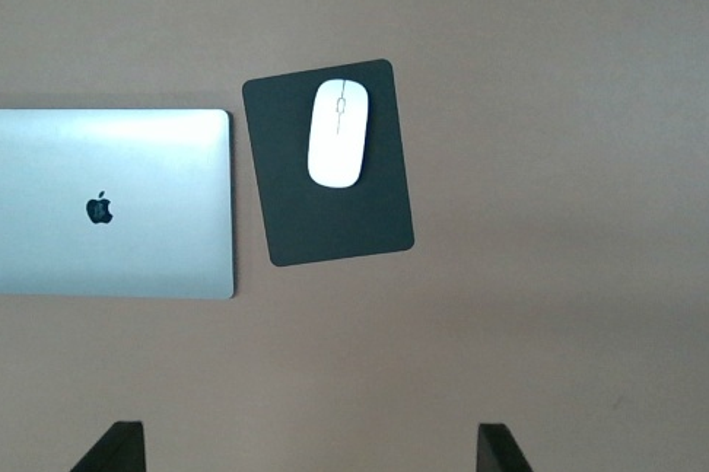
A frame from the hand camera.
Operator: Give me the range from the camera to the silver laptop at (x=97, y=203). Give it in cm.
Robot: Around 63.4 cm
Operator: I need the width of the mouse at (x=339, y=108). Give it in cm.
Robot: Around 5.7 cm
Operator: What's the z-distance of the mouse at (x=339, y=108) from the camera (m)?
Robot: Around 0.591 m
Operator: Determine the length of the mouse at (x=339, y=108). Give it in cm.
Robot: Around 11.4 cm
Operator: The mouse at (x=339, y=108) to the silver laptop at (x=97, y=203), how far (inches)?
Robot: Around 11.5 in
